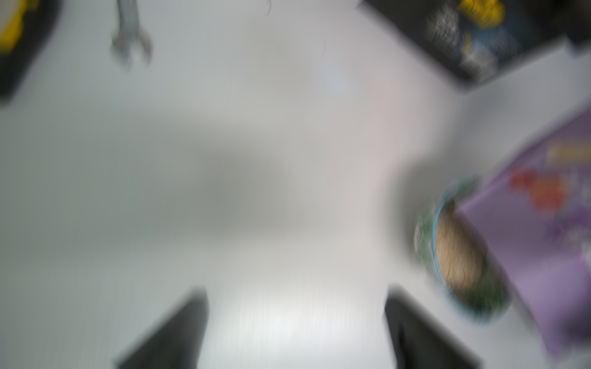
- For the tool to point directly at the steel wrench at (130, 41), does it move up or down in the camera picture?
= up
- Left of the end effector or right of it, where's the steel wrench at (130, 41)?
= left
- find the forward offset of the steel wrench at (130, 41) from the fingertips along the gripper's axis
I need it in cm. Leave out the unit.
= 14.0
